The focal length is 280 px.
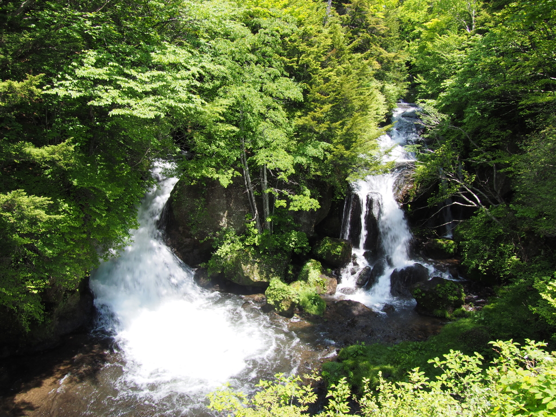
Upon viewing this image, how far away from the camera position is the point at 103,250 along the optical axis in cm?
881

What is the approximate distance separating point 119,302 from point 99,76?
7.60m

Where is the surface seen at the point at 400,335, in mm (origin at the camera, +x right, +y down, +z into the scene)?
(4168, 4334, 9438)

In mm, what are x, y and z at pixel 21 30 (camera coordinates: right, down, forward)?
(-6607, -4580, 7141)

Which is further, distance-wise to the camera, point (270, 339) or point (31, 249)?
point (270, 339)

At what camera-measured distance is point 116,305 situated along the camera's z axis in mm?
10016

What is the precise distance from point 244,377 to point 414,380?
556 centimetres

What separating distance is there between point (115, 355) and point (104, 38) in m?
9.31

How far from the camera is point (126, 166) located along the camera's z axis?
27.8 ft

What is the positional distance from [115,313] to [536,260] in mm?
14075

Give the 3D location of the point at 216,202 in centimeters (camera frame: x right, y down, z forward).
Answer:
(-285, -26, 1280)

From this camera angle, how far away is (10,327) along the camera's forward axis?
26.0 feet

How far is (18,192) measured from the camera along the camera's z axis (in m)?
5.41

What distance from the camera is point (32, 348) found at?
26.8 ft

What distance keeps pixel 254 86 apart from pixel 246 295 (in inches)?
351

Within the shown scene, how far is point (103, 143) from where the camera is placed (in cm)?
850

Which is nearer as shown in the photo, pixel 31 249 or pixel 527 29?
pixel 31 249

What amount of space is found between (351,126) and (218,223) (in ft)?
23.9

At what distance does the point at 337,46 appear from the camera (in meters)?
14.6

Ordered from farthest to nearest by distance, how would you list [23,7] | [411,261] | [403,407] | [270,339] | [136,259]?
[411,261] > [136,259] > [270,339] > [23,7] > [403,407]

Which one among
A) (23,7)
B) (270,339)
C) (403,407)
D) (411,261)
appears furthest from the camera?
(411,261)

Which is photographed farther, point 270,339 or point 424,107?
point 424,107

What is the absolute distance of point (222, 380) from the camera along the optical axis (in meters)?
7.57
